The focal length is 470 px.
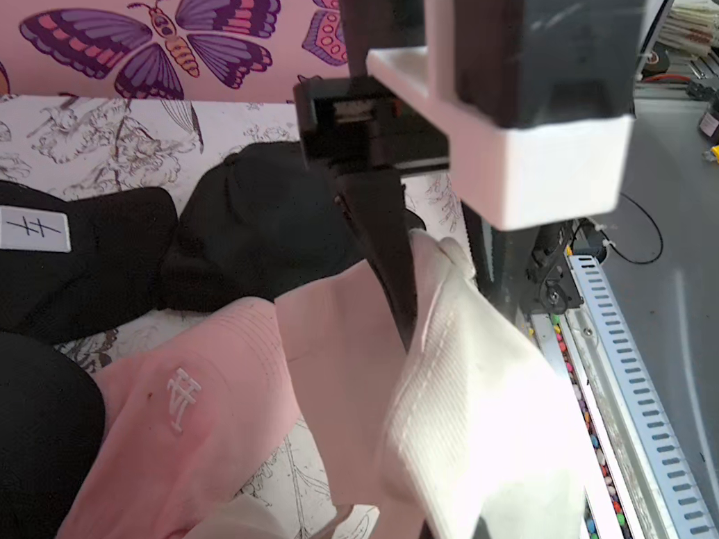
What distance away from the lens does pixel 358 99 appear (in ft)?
0.533

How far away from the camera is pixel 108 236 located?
0.524 m

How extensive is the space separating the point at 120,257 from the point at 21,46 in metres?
0.379

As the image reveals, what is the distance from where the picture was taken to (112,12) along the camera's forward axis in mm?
670

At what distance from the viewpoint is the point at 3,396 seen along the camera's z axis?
0.404m

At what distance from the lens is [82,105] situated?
0.695 metres

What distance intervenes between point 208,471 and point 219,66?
0.543 meters

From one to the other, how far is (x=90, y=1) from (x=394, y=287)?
668 mm

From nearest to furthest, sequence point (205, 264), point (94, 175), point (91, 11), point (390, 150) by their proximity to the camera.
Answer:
point (390, 150) → point (205, 264) → point (94, 175) → point (91, 11)

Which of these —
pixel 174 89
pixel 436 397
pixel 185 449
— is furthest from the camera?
pixel 174 89

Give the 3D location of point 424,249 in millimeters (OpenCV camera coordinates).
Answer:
(24, -7, 164)

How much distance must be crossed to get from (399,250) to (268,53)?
617 mm

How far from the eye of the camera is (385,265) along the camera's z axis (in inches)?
6.78

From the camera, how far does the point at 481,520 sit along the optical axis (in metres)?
0.086

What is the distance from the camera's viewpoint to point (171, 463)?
381 mm

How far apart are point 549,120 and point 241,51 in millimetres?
696

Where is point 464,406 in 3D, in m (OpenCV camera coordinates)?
(0.024, 0.029, 0.102)

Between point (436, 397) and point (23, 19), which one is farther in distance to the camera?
point (23, 19)

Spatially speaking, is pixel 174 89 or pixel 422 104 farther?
pixel 174 89

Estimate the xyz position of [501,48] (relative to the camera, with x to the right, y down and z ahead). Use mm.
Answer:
(26, -38, 82)

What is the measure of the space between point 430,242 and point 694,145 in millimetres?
729

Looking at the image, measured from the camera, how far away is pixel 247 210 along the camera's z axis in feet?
1.490

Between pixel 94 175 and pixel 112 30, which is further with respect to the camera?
pixel 112 30
